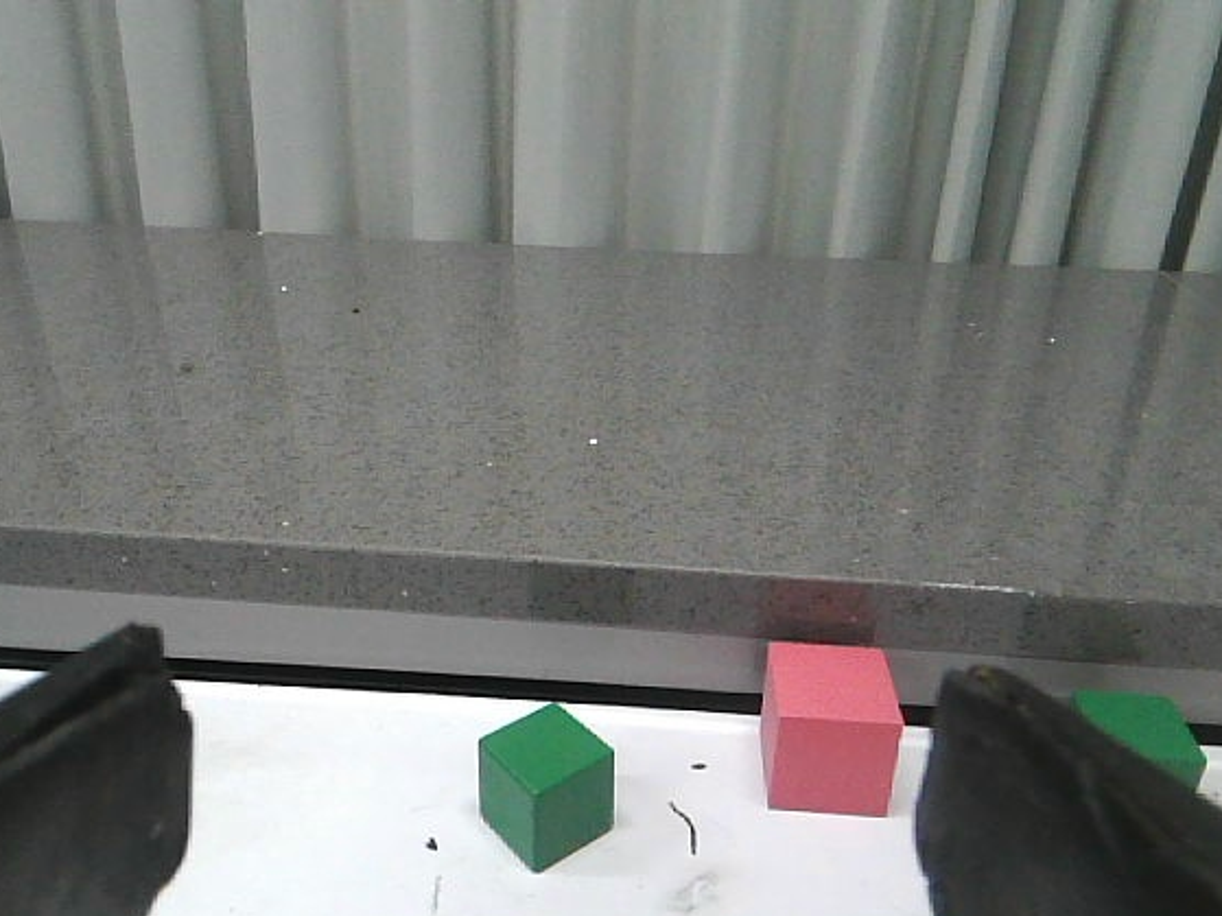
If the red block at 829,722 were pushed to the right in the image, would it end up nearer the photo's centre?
no
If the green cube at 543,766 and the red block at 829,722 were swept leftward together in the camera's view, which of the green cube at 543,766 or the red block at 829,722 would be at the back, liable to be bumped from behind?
the red block
